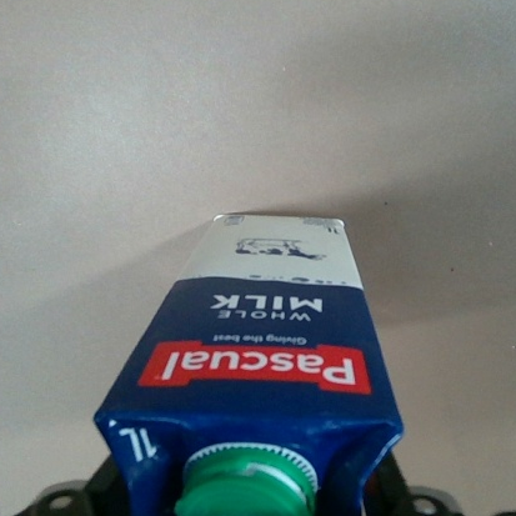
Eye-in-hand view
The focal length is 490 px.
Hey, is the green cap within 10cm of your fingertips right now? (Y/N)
Y
